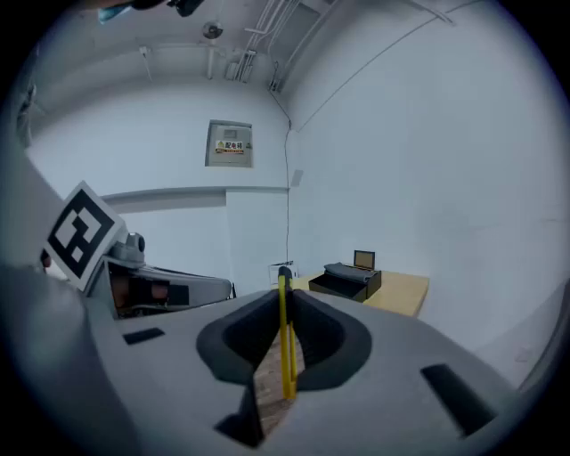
Checking: how far is the box at [347, 284] from my camera right now? A rough figure will do. Answer in a sentence.
The range from the camera to the box at [347, 284] is 53 cm.
More than 70 cm between the camera and the spot at pixel [194, 264]? True or false?
true
what is distance of the spot at pixel [319, 265] to the camera
A rough figure will do. Answer in a sentence.
In camera coordinates, the spot at pixel [319, 265] has a depth of 119 cm.
How much distance separates the camera from the spot at pixel [214, 239]? A rough figure will do. Answer in a sentence.
The spot at pixel [214, 239] appears at a camera distance of 116 cm.
Compare the depth of the spot at pixel [308, 150] and the spot at pixel [201, 186]; which is closer to the camera? Answer in a sentence.
Comparing the spot at pixel [308, 150] with the spot at pixel [201, 186], the nearer to the camera is the spot at pixel [201, 186].
Say whether the spot at pixel [298, 212] is located less than 200 cm from the camera that shot this. True or false?
true
Find the distance between the spot at pixel [214, 239] and the box at [347, 284]. A rough figure will do. Answer in a sentence.
The straight-line distance between the spot at pixel [214, 239] and the box at [347, 284] is 114 cm.
